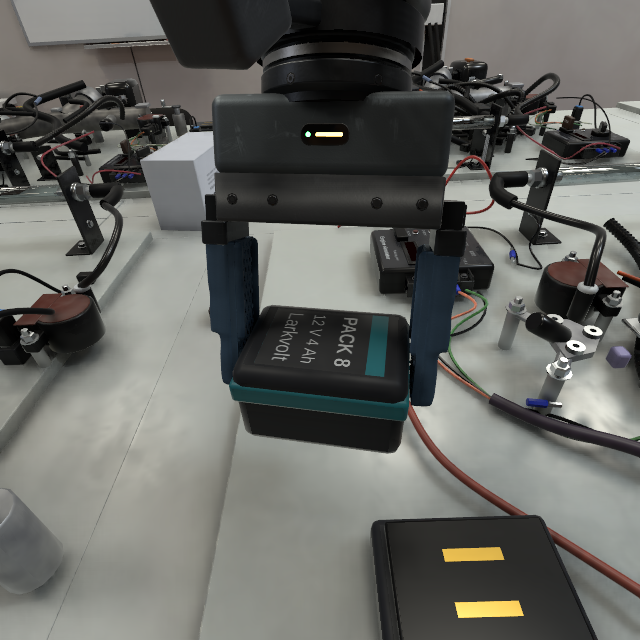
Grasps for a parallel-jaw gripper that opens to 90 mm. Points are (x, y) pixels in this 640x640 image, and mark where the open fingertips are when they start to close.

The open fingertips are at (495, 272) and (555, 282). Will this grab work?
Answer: No

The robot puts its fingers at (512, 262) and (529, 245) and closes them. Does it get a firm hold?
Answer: No

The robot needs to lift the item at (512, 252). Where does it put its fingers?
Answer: [[502, 248], [544, 277]]

